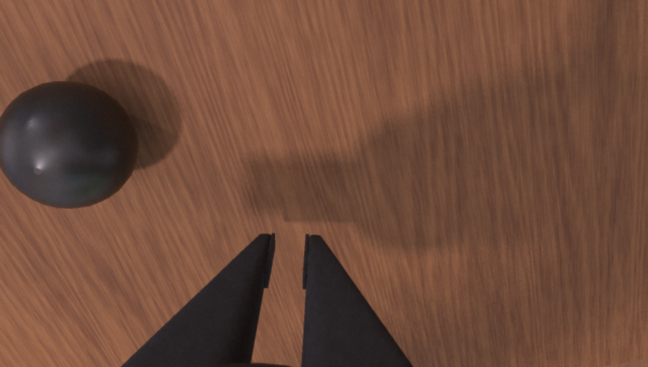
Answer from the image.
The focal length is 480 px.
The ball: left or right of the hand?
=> left
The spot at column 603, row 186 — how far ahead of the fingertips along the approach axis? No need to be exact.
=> 0.02 m
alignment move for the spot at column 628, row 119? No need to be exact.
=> 0.12 m to the right, 0.04 m up
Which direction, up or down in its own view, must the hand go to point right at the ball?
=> up
